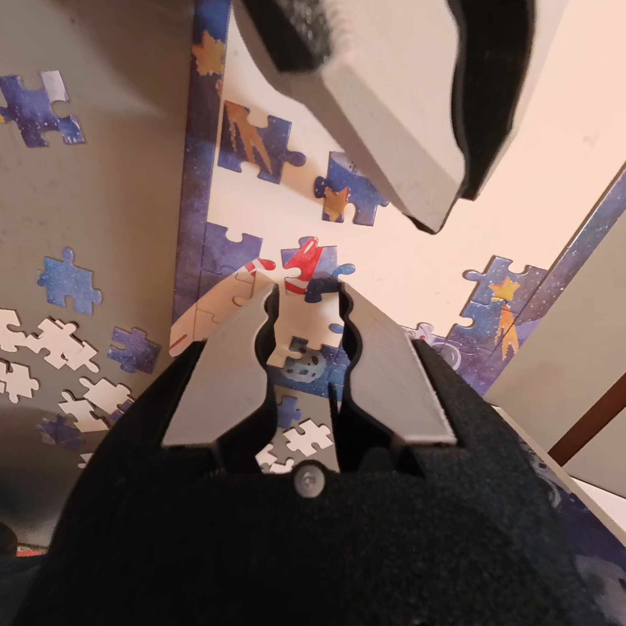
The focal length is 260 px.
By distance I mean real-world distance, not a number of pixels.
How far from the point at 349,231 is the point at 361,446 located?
0.11 meters

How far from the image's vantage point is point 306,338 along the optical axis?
171mm

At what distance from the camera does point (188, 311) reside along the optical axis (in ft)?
0.54

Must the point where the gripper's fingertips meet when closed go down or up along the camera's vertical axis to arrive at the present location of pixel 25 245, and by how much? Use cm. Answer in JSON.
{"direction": "up", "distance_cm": 2.4}

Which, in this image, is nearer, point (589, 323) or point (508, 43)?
point (508, 43)

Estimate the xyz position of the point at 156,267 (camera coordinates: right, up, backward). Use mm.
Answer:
(-92, 27, -154)

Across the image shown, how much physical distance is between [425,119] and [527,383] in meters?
0.20

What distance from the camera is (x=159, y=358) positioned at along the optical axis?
181 mm

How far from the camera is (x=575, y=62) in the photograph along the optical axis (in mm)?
109

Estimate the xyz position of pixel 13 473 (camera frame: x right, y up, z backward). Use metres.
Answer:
(-0.274, -0.147, -0.240)

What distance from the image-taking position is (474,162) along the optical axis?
0.245 feet

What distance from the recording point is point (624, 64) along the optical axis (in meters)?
0.11

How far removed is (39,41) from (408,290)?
0.21 meters

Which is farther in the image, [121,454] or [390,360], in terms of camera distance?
[390,360]

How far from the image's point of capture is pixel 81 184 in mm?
137

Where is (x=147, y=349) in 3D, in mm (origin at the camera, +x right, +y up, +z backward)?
(-112, -25, -178)

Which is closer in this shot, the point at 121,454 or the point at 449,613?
the point at 449,613

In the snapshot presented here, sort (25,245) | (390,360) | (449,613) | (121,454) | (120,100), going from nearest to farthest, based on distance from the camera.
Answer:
(449,613), (121,454), (390,360), (120,100), (25,245)

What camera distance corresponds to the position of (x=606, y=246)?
13.8 centimetres

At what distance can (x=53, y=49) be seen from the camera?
0.376 feet

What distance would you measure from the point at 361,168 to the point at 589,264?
16.0cm

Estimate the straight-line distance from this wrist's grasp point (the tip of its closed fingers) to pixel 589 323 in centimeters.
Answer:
16.8

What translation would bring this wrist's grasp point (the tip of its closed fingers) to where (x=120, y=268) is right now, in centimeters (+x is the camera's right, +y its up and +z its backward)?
(-11.3, 1.1, -0.3)

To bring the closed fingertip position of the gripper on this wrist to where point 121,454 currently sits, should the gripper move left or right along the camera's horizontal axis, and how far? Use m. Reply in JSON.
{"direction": "left", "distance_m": 0.043}

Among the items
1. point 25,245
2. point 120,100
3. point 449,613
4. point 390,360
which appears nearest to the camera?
point 449,613

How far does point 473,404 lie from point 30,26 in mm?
223

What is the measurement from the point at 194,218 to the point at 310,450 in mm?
188
